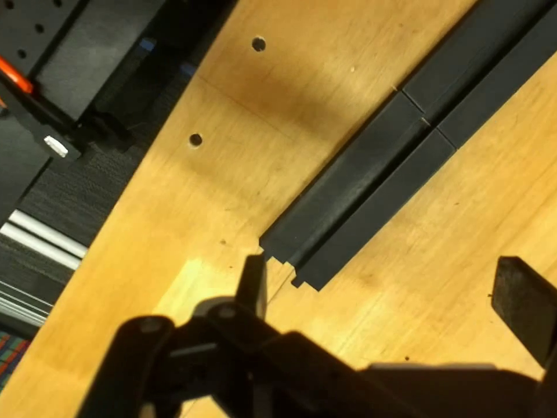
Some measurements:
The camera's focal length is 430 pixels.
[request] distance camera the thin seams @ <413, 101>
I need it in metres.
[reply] Approx. 0.301 m
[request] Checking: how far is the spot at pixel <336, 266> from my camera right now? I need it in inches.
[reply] Approx. 13.3 in
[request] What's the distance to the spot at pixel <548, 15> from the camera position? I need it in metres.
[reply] Approx. 0.278 m
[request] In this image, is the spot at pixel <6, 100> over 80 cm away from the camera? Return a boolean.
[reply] False
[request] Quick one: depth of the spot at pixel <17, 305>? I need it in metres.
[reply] Approx. 1.268 m
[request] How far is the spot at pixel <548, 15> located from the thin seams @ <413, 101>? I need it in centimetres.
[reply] Approx. 10.3 cm
